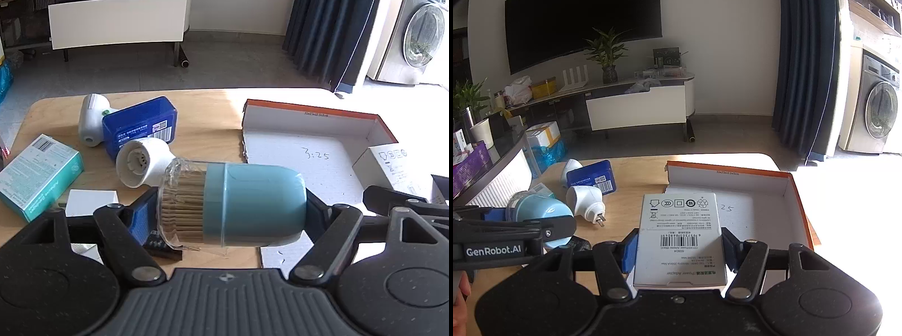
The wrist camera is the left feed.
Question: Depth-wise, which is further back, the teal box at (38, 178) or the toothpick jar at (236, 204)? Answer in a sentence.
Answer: The teal box lies farther out.

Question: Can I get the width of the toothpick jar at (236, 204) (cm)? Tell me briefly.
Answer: About 3.8 centimetres.

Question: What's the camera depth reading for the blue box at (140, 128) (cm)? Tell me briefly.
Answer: Approximately 30.8 centimetres.

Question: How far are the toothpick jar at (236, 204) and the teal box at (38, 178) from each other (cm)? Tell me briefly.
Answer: Best guess: 24.2 centimetres.

